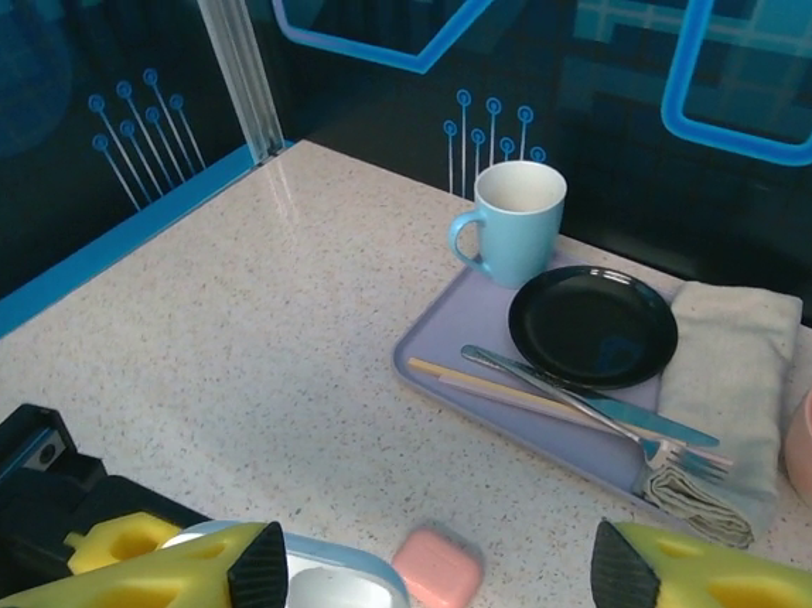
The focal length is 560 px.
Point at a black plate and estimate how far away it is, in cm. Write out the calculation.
Position in the image: (590, 325)
Edge pixels: (509, 327), (676, 327)
Size in pixels = 676 − 509 = 167 px
Physical size ≈ 14.9 cm
Distance from the camera = focal length × physical size ÷ size in pixels = 560 × 14.9 ÷ 167 = 50.0 cm
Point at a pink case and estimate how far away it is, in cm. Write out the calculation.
Position in the image: (443, 576)
Edge pixels: (401, 549), (472, 597)
Size in pixels = √((472 − 401)² + (597 − 549)²) = 86 px
Physical size ≈ 5.8 cm
Distance from the camera = focal length × physical size ÷ size in pixels = 560 × 5.8 ÷ 86 = 37.8 cm
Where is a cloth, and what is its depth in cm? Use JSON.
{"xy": [726, 375], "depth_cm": 45.5}
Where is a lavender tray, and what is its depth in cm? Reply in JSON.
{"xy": [467, 314], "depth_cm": 54.4}
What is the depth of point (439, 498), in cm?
42.9
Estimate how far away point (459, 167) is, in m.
0.654
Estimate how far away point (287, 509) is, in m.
0.430
